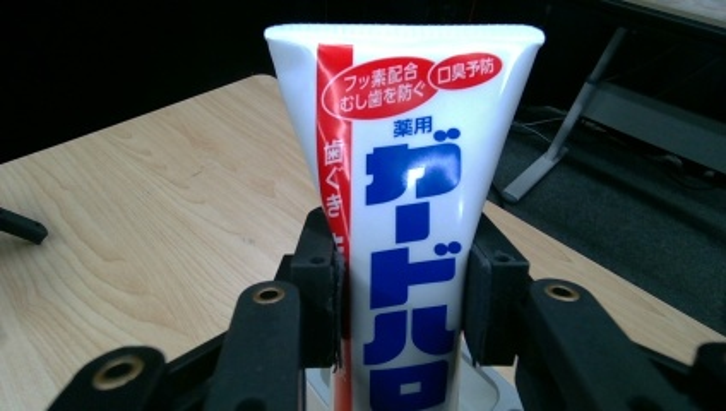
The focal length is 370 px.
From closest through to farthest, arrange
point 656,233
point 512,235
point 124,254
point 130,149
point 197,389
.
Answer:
point 197,389, point 124,254, point 512,235, point 130,149, point 656,233

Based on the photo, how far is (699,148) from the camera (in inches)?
51.80

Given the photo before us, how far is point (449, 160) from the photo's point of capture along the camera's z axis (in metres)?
0.074

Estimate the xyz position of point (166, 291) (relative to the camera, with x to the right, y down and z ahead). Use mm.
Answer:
(-175, 78, 332)

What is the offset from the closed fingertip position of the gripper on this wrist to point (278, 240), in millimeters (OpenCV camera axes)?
(-96, 30, 273)

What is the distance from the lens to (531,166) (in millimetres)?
1621

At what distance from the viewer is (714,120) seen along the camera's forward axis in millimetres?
1296

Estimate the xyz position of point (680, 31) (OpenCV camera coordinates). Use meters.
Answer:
(0.681, -0.371, 0.792)

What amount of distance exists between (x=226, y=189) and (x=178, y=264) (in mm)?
109

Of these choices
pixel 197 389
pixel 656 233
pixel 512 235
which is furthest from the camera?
pixel 656 233

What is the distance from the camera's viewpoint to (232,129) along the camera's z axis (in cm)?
51.2

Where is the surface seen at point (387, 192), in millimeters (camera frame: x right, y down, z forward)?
(5, -3, 75)

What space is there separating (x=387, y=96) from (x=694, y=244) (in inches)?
72.21

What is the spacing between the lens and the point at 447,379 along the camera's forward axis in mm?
87

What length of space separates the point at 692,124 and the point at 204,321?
1662 mm

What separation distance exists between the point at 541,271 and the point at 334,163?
38.0 cm

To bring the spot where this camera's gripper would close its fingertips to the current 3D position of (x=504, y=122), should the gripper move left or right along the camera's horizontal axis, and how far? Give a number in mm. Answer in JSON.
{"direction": "right", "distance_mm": 20}

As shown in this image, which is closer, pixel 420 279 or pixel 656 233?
pixel 420 279

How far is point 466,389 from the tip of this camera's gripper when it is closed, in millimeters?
142

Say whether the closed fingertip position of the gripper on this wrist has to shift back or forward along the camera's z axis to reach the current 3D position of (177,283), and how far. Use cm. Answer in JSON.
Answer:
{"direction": "forward", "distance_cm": 22.7}

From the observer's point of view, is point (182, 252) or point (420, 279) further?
point (182, 252)

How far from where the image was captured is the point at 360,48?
6.8cm

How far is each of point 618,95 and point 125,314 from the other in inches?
65.66

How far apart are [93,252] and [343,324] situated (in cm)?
37.1

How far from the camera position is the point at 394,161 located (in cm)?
7.4

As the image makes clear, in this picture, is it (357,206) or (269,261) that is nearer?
(357,206)

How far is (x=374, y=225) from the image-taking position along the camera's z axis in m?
0.077
